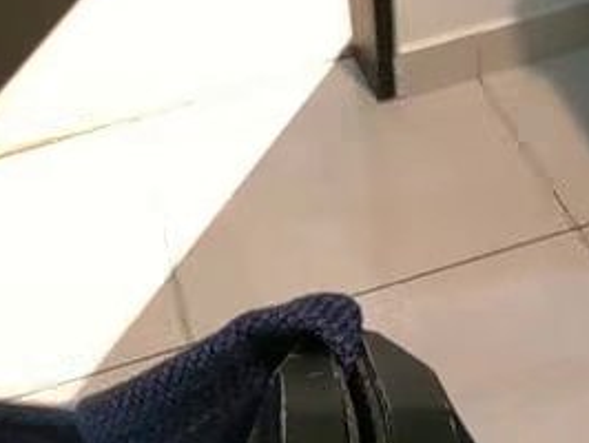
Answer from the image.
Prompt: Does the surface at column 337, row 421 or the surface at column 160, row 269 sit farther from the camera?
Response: The surface at column 160, row 269

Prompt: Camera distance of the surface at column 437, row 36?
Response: 4.1 feet

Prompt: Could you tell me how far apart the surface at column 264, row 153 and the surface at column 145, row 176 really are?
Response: 0.6 feet

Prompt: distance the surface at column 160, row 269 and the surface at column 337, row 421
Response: 3.7 feet

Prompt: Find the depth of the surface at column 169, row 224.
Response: 4.1 feet

